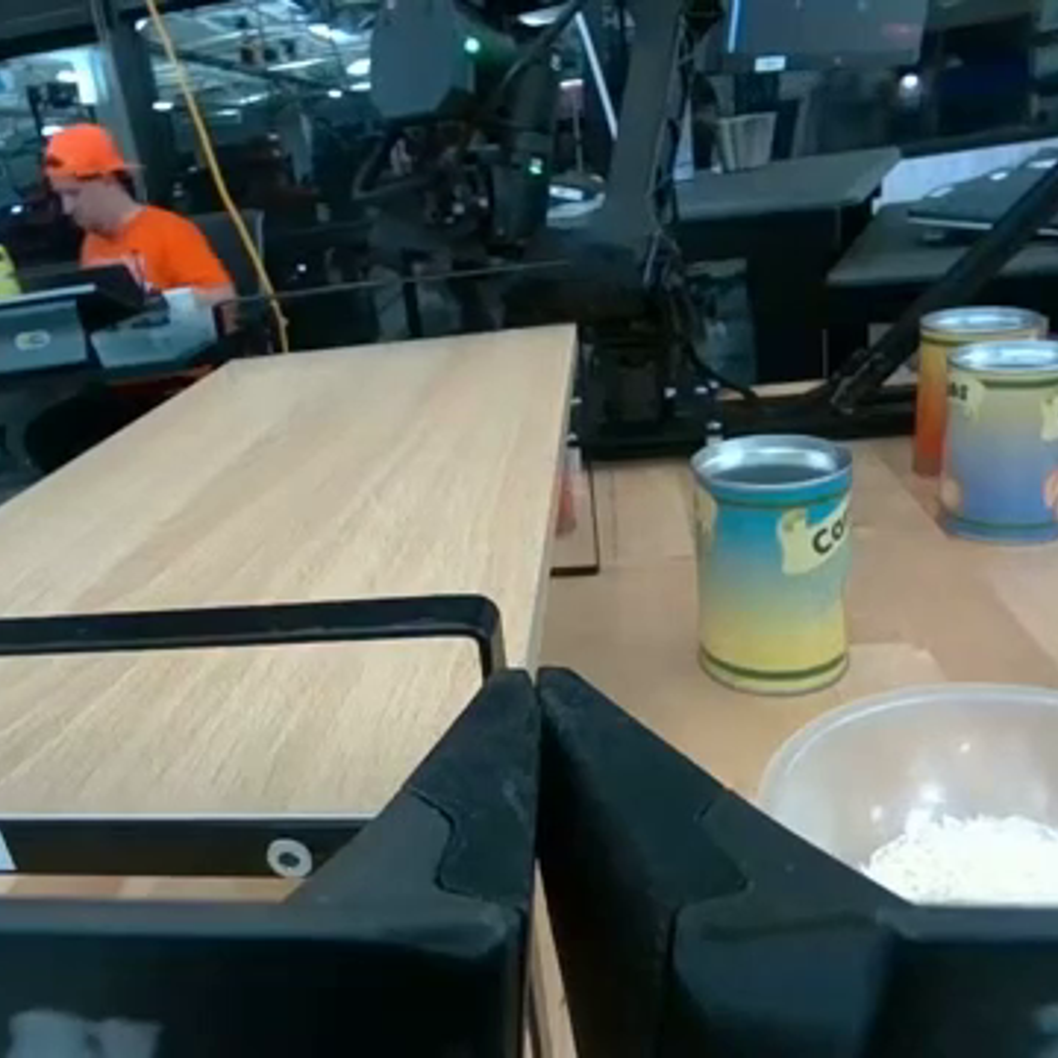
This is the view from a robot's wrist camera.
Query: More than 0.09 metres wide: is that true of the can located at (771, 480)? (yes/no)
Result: No.
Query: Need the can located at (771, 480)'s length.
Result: About 0.114 metres.
